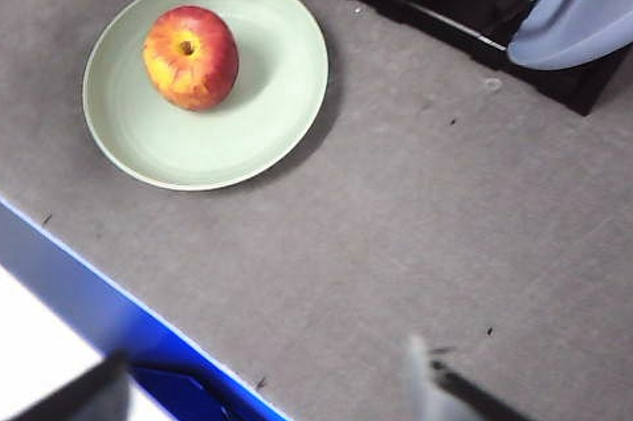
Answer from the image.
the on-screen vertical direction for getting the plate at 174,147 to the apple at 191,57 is up
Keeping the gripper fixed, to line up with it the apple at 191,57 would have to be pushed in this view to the right.
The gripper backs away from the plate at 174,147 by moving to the right.
